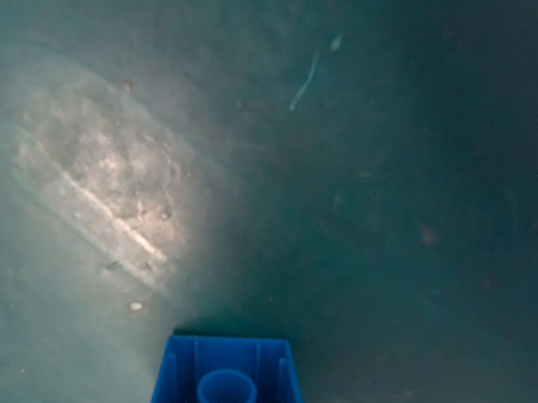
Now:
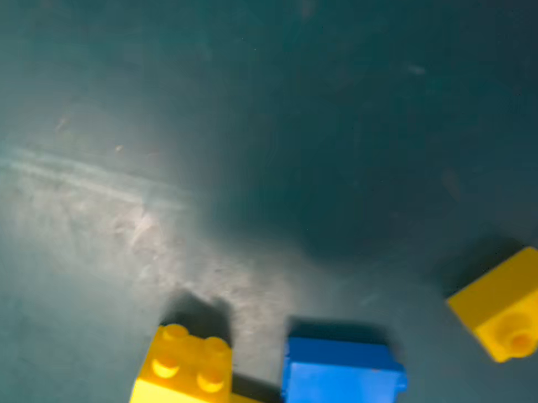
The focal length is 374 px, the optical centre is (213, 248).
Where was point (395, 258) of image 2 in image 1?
out of view
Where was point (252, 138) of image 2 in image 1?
out of view
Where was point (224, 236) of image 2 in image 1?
out of view
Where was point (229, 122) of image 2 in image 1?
out of view
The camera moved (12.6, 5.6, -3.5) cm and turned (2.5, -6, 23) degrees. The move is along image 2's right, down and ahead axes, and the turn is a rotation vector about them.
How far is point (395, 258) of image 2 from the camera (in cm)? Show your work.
Match in image 1: out of view, so can't triangulate
Estimated depth ≈ 13.5 cm
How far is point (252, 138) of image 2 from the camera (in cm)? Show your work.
Match in image 1: out of view, so can't triangulate
Estimated depth ≈ 12.5 cm
